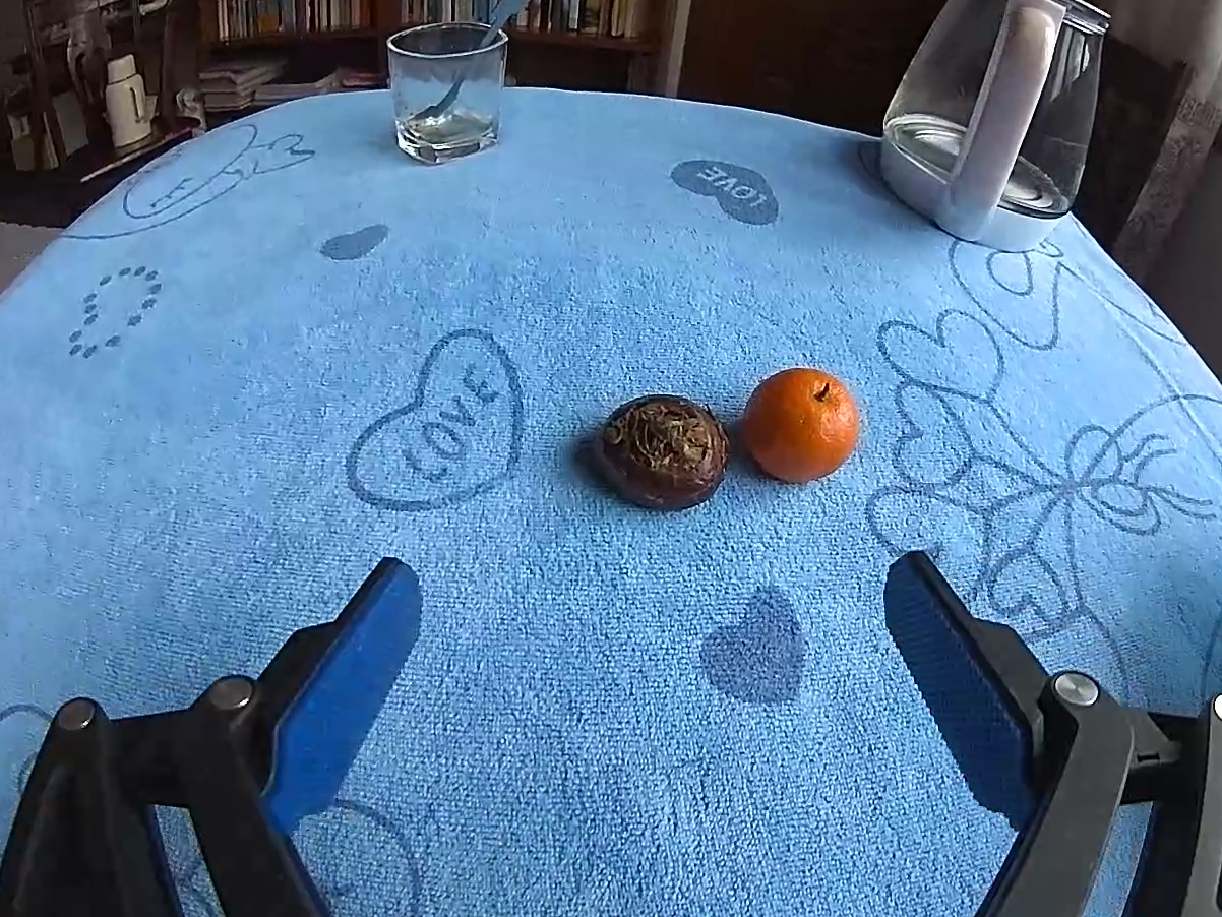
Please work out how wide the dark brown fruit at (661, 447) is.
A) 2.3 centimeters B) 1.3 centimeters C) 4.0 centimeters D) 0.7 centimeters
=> C)
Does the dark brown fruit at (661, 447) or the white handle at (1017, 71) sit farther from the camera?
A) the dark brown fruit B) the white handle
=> B)
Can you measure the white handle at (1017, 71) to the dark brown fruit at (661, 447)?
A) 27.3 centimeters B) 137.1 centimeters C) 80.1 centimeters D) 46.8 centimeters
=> A)
